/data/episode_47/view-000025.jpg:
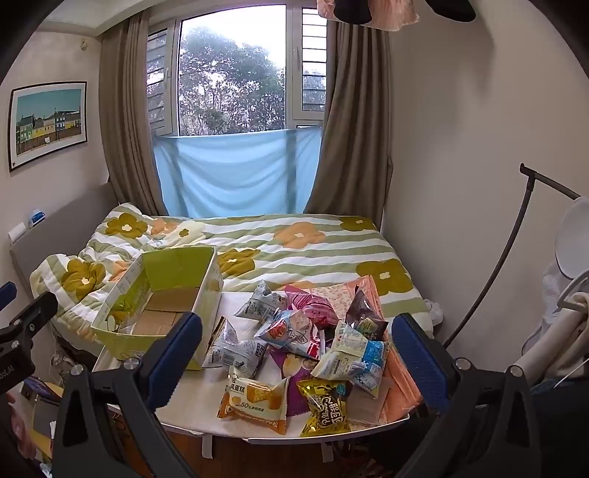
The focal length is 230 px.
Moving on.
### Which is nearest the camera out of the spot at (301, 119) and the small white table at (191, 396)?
the small white table at (191, 396)

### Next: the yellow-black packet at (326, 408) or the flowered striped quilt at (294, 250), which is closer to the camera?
the yellow-black packet

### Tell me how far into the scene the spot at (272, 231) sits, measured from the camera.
~1330 mm

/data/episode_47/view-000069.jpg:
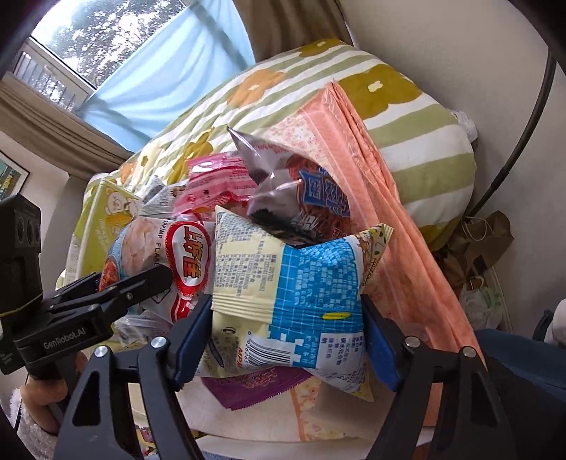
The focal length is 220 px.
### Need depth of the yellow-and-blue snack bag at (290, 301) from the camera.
~92 mm

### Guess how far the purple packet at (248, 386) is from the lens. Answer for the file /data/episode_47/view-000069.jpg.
~163 mm

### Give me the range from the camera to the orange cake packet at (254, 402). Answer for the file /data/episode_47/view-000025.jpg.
~305 mm

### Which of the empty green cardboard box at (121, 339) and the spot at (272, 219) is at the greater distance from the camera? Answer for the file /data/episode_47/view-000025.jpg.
the spot at (272, 219)

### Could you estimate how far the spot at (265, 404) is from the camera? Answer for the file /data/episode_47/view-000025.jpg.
~306 mm

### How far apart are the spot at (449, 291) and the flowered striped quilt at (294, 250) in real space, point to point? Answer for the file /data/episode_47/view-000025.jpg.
~786 mm

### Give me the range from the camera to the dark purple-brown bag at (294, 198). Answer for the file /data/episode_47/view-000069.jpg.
~132 mm

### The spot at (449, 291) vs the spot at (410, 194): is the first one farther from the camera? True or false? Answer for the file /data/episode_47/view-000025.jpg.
false

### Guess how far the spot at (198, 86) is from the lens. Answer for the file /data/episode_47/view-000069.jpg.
~1100 mm

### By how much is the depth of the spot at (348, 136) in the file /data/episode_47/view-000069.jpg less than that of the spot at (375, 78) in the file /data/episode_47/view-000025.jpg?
906 mm

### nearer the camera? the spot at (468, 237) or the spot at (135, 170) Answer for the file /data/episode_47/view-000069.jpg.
the spot at (468, 237)

